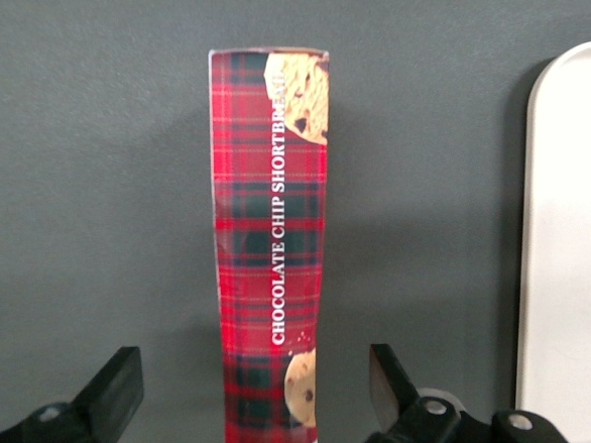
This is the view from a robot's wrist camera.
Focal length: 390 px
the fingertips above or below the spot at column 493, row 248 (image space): Below.
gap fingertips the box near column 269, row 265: 0.05 meters.
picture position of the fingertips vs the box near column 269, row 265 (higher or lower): Lower.
